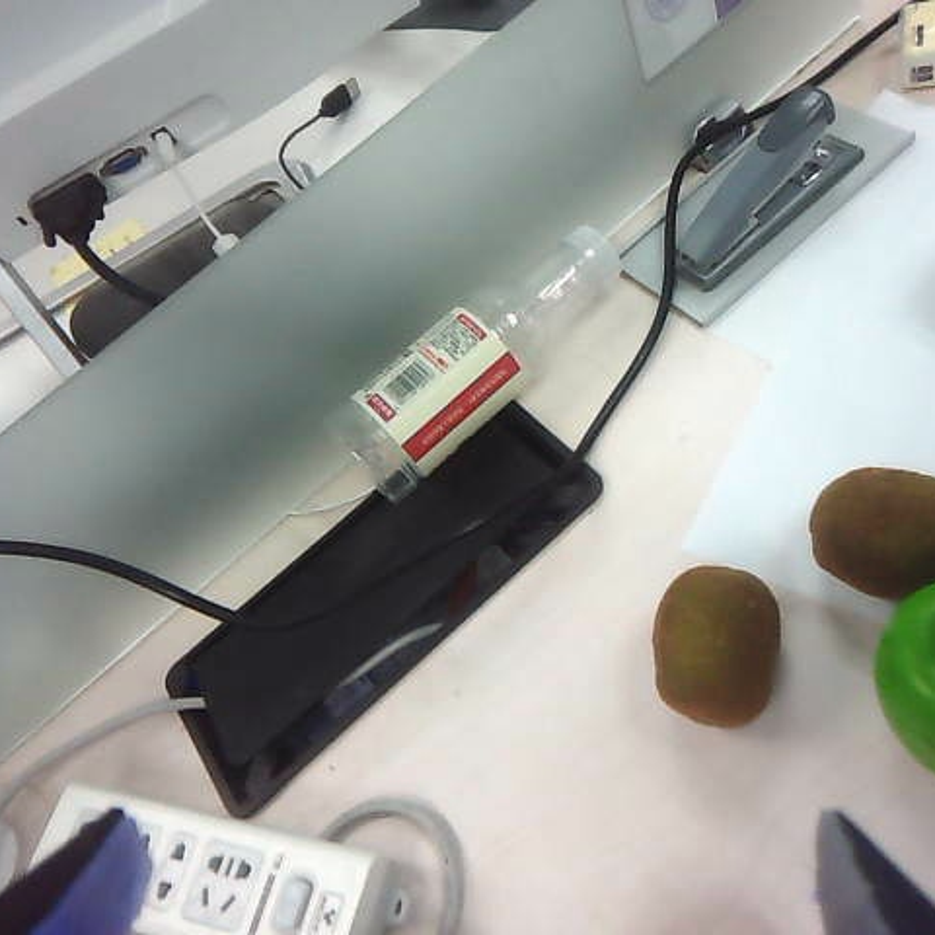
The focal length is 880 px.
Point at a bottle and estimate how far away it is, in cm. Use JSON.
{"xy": [470, 365], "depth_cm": 50.1}
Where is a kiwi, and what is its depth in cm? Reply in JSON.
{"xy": [895, 530], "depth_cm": 38.4}
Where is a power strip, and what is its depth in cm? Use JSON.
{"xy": [226, 875], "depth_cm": 40.6}
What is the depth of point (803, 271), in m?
0.532
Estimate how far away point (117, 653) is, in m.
0.544
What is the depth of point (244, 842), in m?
0.413
